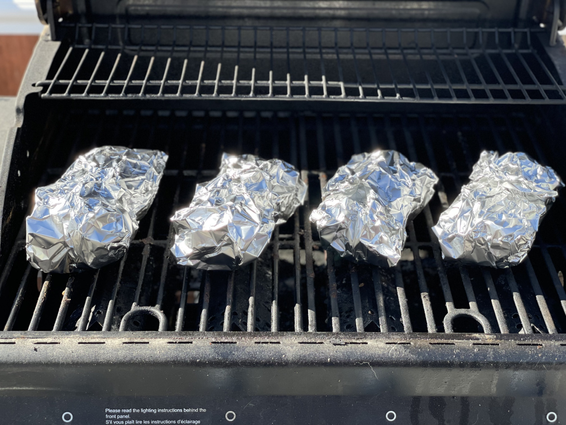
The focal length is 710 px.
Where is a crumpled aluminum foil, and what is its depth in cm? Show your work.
Pixel: (92, 208)
Edge pixels: (32, 265), (160, 150)
Apparent span = sqrt((160 - 32)^2 + (265 - 150)^2) = 172 px
Physical span ≈ 15.5 cm
Depth = focal length * physical span / apparent span = 710 * 15.5 / 172 = 64.0 cm
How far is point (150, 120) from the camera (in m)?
0.82
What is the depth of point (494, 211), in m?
0.65
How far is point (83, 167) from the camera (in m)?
0.69
